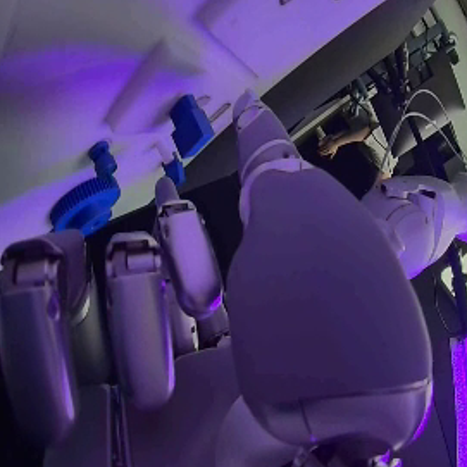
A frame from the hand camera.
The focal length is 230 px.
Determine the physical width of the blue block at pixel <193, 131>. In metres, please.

About 0.022 m.

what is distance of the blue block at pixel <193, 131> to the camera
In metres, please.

About 0.128 m.

